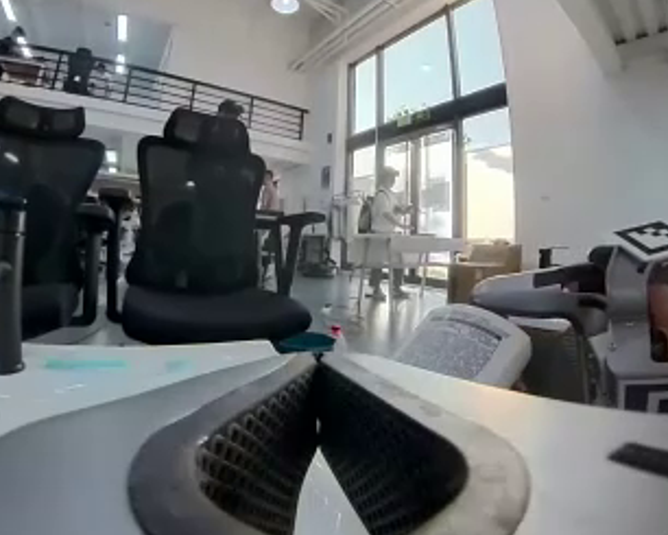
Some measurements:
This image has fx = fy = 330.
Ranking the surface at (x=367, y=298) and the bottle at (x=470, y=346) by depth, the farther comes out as the surface at (x=367, y=298).
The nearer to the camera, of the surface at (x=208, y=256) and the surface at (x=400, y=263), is the surface at (x=208, y=256).
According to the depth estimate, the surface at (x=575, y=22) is 1.85m from the camera.
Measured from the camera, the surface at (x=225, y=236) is 1.22m away.
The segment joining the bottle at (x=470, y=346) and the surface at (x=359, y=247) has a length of 3.29m.
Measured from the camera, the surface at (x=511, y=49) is 3.31m away.
